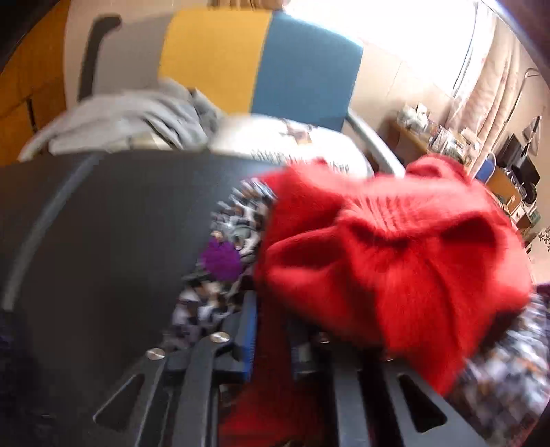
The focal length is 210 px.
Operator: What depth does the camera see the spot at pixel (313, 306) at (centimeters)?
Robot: 7.6 cm.
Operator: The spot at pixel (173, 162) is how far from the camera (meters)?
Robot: About 0.274 m.
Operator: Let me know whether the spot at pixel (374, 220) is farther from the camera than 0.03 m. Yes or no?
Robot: yes
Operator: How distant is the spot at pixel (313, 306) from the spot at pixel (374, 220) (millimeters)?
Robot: Just about 40 mm.
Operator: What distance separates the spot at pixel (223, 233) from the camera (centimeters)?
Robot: 14.4 cm or so.
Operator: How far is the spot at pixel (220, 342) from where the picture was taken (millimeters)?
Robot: Roughly 70 mm from the viewpoint.
